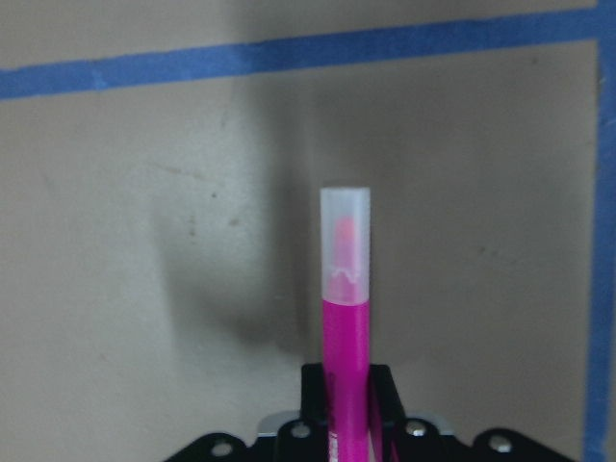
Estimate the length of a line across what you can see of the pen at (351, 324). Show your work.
Physical size ≈ 1.4 cm
Opposite edges: (323, 324), (368, 324)
Size in the image = 368 − 323 = 45 px
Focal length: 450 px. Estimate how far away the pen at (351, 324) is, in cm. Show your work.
Distance = focal length × physical size ÷ size in the image = 450 × 1.4 ÷ 45 = 14.0 cm
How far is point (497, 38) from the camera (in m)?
0.151
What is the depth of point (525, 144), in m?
0.158
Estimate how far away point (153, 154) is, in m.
0.154
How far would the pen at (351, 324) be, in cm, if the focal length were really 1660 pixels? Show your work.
Distance = focal length × physical size ÷ size in the image = 1660 × 1.4 ÷ 45 = 51.6 cm
